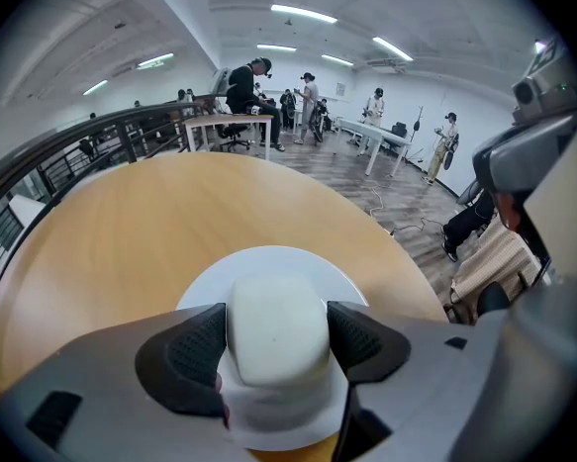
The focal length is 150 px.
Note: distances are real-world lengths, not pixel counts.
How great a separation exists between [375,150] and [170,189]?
8.874ft

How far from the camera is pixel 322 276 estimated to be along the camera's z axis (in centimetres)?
12.6

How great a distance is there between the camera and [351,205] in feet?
0.78

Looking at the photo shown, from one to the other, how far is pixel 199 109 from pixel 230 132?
865 millimetres

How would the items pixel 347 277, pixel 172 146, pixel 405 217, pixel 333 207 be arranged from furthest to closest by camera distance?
1. pixel 172 146
2. pixel 405 217
3. pixel 333 207
4. pixel 347 277

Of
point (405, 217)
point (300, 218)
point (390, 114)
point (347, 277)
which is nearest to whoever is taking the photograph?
point (347, 277)

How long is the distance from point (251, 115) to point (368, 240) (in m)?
1.92

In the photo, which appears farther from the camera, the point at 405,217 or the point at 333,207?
the point at 405,217

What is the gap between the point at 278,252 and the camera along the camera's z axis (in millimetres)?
137

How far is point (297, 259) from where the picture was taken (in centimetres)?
13.5

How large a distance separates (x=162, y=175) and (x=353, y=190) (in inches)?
80.76

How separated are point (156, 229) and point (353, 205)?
0.29 metres

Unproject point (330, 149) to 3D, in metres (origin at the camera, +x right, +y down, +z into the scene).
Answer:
(0.993, -1.909, 3.226)

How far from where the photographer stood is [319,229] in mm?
186

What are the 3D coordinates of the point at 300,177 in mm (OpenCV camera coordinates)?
(24, -105, 284)

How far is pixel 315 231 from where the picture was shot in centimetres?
18.1

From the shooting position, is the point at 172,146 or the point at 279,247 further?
the point at 172,146

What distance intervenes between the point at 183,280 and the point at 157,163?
398 millimetres

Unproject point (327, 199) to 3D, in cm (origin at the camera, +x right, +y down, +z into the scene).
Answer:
(6.3, -5.2, 23.9)

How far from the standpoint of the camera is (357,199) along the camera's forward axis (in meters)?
1.75

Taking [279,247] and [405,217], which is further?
[405,217]

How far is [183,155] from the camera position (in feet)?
1.12

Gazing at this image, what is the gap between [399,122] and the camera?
376.5 centimetres
